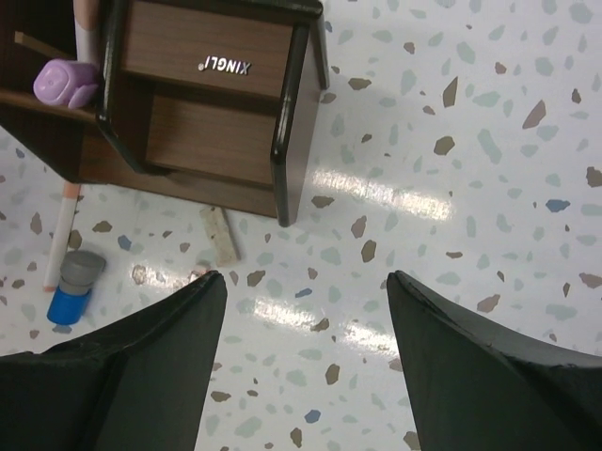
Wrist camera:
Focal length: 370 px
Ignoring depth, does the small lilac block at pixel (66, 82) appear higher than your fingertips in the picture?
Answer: Yes.
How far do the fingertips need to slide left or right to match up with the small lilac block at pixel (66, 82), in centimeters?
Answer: Close to 11.8 cm to the left.
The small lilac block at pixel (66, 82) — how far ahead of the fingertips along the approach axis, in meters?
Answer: About 0.089 m along the axis.
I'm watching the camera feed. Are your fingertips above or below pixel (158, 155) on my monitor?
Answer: The fingertips appear below pixel (158, 155) in the frame.
